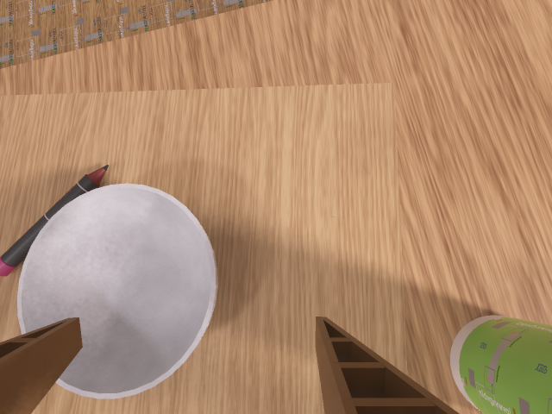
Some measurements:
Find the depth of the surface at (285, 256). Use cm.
Roughly 25.8 cm
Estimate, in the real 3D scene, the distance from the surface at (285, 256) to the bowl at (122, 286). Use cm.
Roughly 12.9 cm
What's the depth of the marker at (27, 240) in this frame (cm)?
Roughly 27.0 cm
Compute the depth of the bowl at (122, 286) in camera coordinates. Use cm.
Roughly 26.3 cm
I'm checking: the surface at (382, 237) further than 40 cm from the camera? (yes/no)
No
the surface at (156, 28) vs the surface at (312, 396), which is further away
The surface at (156, 28)
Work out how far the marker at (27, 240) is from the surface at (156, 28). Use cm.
Roughly 109.4 cm
